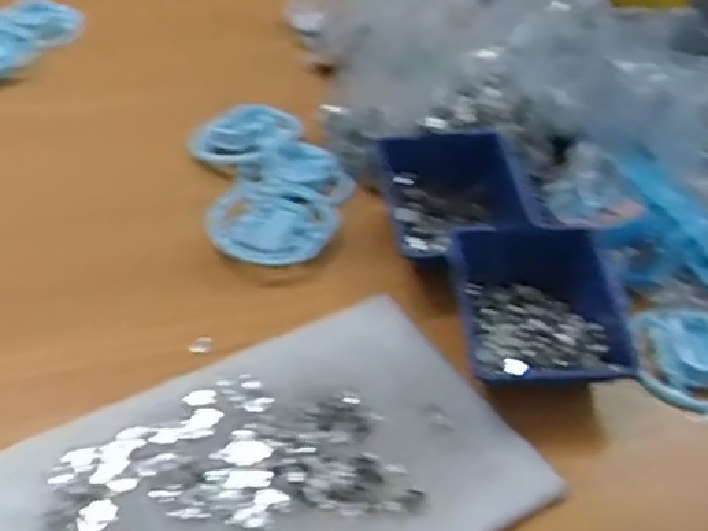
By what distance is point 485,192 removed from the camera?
2.484 ft

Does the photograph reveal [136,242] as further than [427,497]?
Yes

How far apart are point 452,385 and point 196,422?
18.2 cm

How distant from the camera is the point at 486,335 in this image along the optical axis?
0.63 m

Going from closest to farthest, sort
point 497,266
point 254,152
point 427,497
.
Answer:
1. point 427,497
2. point 497,266
3. point 254,152

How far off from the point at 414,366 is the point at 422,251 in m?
0.10

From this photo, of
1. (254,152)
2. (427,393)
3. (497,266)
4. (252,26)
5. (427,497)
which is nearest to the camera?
(427,497)

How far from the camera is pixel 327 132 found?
33.12 inches

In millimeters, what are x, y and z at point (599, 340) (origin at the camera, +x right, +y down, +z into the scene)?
(181, 55, 639)

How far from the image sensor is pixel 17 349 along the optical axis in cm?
63.6

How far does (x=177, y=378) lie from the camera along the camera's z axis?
62.1cm

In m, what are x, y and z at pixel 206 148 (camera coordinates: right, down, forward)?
(-0.138, -0.109, 0.809)

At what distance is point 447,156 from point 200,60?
324 mm

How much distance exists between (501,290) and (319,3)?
1.930ft

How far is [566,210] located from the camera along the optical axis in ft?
2.42

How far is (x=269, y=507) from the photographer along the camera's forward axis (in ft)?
1.79

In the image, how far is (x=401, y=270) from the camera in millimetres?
730

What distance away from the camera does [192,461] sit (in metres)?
0.57

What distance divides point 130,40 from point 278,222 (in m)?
0.37

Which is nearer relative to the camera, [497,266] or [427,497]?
[427,497]

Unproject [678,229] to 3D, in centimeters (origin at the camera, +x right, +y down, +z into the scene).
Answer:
(26.5, -3.0, 70.5)

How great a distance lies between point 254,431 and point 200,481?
0.05m

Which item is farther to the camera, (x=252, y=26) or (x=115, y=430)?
(x=252, y=26)
